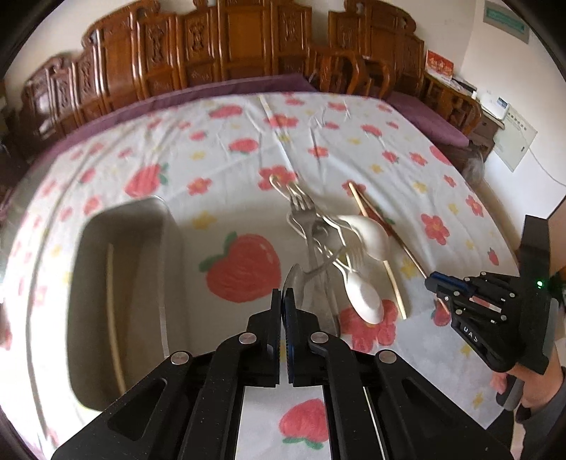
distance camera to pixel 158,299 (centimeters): 19.2
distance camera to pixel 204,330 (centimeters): 18.1
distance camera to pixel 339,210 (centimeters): 26.7
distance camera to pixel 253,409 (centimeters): 14.5
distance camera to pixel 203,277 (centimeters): 21.0
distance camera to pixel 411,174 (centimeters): 32.5
